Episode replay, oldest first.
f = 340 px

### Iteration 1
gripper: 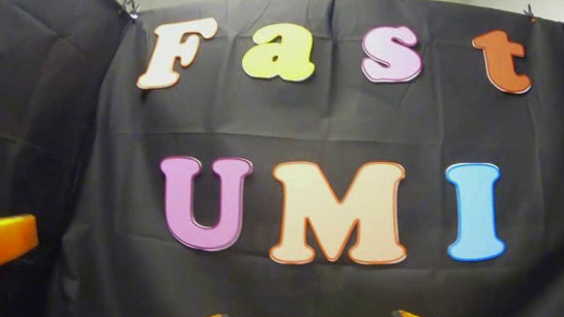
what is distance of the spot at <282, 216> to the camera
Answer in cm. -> about 90.1 centimetres
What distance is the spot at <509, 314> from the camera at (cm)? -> about 69.3 centimetres

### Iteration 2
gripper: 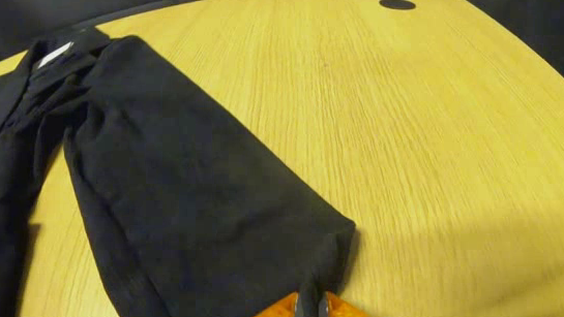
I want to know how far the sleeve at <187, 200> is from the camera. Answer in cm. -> about 20.6 centimetres
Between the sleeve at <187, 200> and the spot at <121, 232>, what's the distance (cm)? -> about 4.9 centimetres
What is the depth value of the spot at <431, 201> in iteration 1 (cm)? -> about 83.4 centimetres

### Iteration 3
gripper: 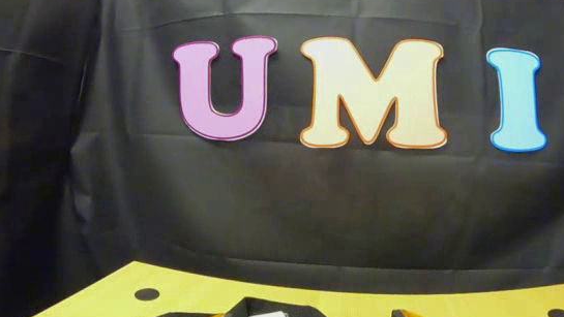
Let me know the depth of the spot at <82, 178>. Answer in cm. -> about 91.8 centimetres

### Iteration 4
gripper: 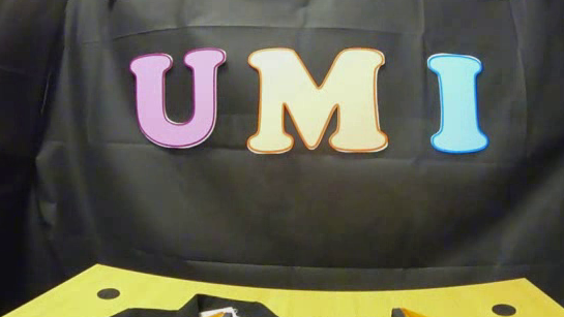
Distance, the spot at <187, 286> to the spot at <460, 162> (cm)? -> about 77.1 centimetres
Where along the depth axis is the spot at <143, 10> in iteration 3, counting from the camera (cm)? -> about 92.7 centimetres

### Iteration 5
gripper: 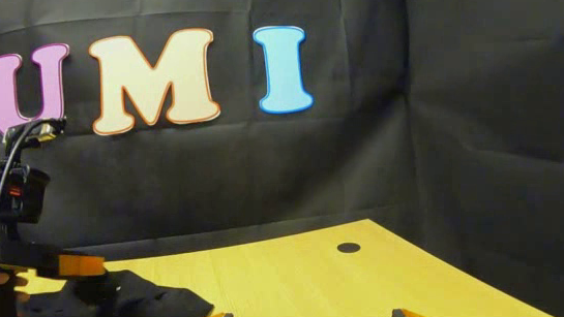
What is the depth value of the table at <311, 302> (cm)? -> about 52.5 centimetres
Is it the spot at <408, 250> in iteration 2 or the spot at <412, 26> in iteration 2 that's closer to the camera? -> the spot at <408, 250> in iteration 2
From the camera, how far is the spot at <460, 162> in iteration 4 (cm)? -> about 82.7 centimetres
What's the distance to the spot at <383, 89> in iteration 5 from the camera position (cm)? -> about 111.4 centimetres
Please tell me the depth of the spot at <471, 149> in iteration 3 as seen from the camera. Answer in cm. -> about 75.3 centimetres
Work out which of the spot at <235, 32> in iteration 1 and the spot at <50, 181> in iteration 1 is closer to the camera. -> the spot at <50, 181> in iteration 1
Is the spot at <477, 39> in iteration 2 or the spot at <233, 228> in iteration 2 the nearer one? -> the spot at <233, 228> in iteration 2
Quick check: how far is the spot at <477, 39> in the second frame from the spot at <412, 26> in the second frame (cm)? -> about 8.6 centimetres
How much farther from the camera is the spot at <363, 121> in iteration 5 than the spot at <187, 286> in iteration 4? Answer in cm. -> 42.3 centimetres
